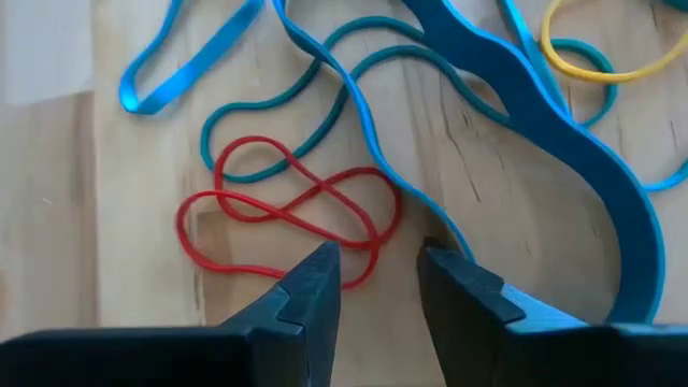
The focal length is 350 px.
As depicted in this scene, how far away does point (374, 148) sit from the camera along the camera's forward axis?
0.10 m

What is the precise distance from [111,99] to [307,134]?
0.09m

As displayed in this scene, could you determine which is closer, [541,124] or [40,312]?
[541,124]

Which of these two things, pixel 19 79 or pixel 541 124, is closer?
pixel 541 124

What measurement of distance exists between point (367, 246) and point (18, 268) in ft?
0.47

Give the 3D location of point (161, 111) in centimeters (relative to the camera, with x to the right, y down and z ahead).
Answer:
(-7.3, -3.2, 13.4)

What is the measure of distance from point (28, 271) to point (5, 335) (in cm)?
2.6

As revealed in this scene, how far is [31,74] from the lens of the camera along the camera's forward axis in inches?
5.81

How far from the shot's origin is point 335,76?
0.12m

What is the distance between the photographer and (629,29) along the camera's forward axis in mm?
106

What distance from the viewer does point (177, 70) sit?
0.13m

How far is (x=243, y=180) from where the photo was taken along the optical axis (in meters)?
0.12

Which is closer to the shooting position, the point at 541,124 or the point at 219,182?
the point at 541,124

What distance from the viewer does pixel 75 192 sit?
0.452 feet

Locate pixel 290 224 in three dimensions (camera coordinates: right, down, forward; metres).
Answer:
(-0.021, 0.011, 0.120)

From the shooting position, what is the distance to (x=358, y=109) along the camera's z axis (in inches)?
4.17

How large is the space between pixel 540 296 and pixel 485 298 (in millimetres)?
49
